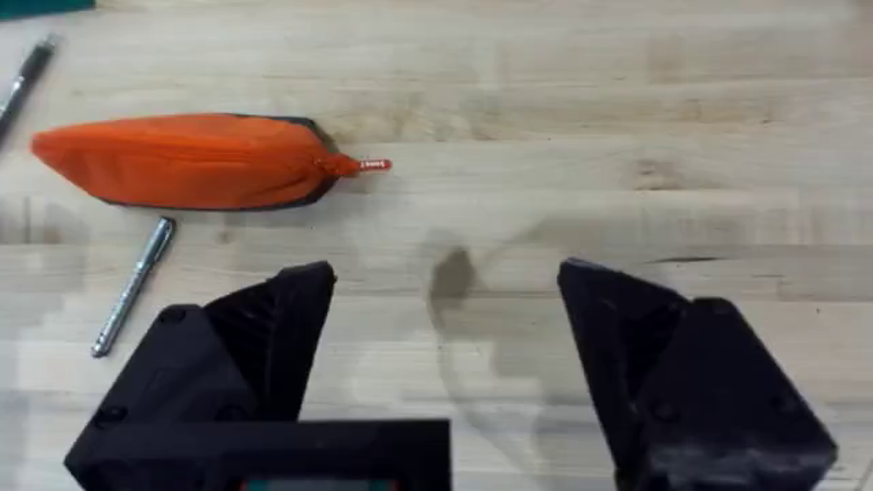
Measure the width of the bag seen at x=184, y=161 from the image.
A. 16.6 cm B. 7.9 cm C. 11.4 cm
B
